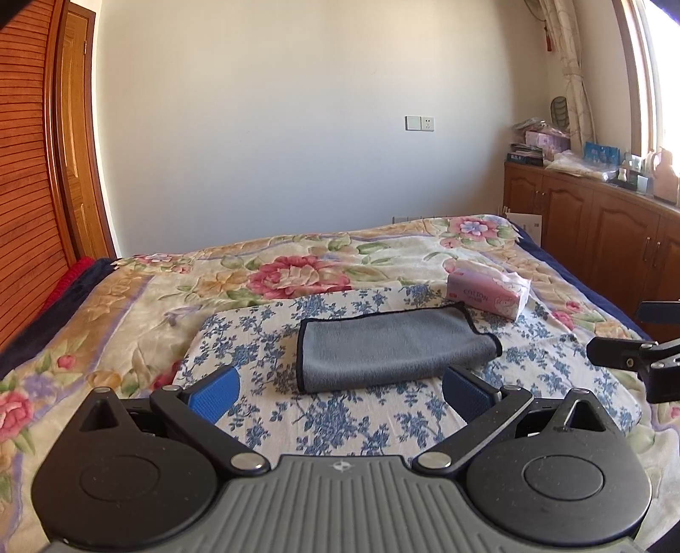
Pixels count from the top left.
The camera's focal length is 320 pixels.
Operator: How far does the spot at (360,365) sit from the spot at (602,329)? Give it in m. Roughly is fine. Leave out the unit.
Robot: 0.54
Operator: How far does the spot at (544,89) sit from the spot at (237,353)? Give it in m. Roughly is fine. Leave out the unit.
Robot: 2.34
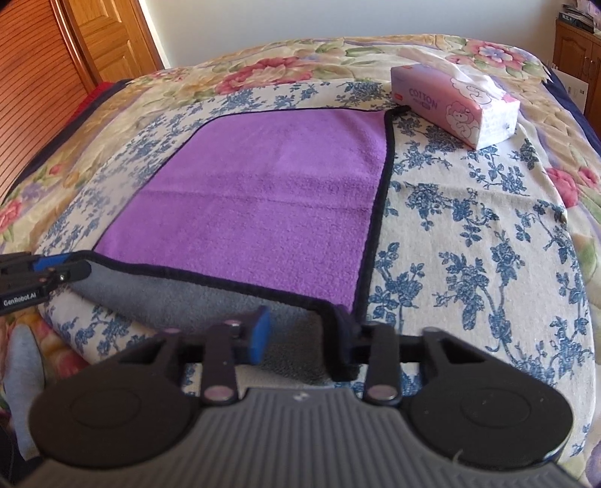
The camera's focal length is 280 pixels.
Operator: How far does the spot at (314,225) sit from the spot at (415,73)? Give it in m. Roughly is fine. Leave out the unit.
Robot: 0.24
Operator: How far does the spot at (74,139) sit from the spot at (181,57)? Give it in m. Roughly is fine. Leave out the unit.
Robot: 1.38
